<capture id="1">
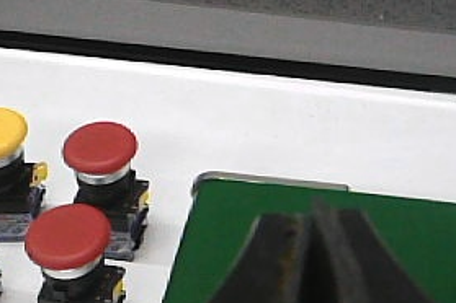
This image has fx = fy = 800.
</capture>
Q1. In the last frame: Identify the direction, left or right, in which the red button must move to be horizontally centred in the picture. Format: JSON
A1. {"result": "right"}

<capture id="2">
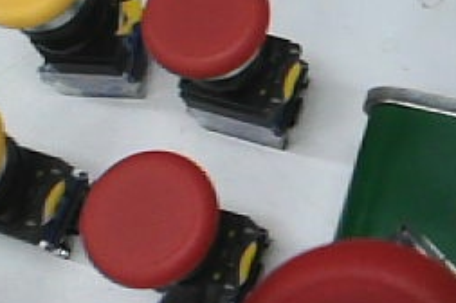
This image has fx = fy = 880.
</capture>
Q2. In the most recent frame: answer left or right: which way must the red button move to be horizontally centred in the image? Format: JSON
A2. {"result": "right"}

